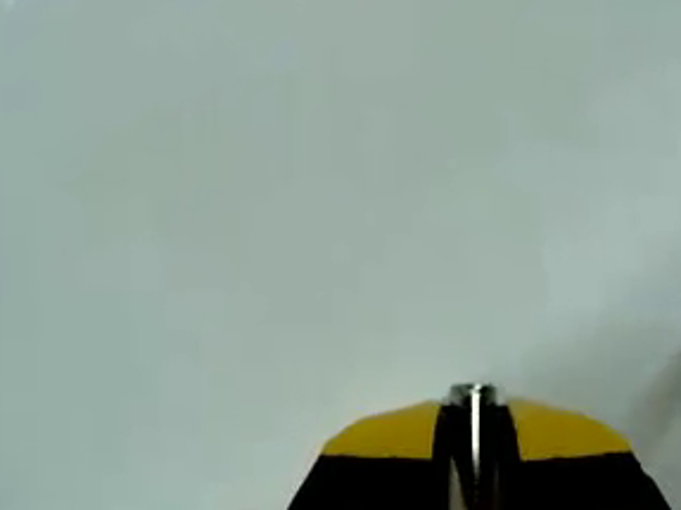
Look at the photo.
How much farther away does point 122,3 sit than point 452,60?
2.1 inches

How much farther away does point 93,183 sit than point 594,399?
2.4 inches

How much farther away does point 271,46 sit than point 186,461?
2.2 inches

What distance is point 347,330 from the camera at?
5.6 inches

Estimate the distance that separates point 452,60 and point 186,461.
6.5 inches

